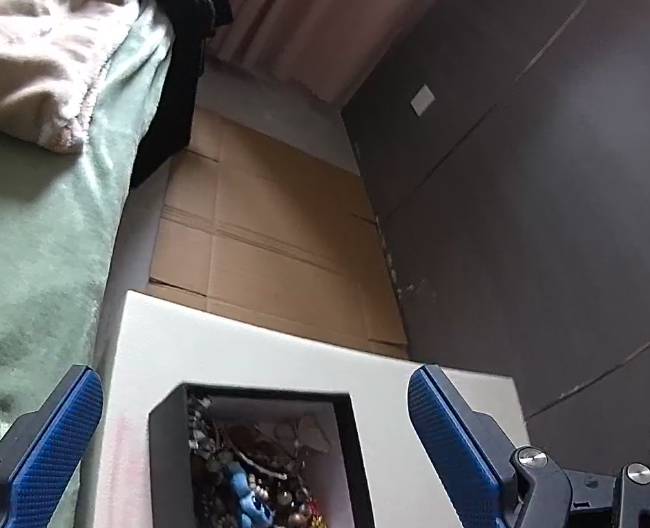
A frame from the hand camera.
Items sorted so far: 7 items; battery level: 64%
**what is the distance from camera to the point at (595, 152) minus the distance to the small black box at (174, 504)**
The point at (595, 152) is farther by 604 mm.

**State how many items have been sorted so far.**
7 items have been sorted so far.

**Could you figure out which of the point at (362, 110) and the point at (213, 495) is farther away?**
The point at (362, 110) is further.

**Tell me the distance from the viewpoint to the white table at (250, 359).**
Somewhere near 285 mm.

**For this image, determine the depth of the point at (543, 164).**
It's about 886 mm away.

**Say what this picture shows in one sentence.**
A gripper with blue-padded fingers is held over a white surface with an open dark box full of jewellery-like trinkets, with flattened cardboard on the floor beyond.

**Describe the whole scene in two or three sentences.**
In the foreground, two blue-padded gripper fingers frame a white surface holding an open black box filled with beads and small trinkets, including a light blue item. To the left is something covered in soft green fabric with a pale fluffy blanket on top, and to the right is a dark panelled surface. Flattened cardboard lies on the floor behind, with a pinkish curtain at the far end.

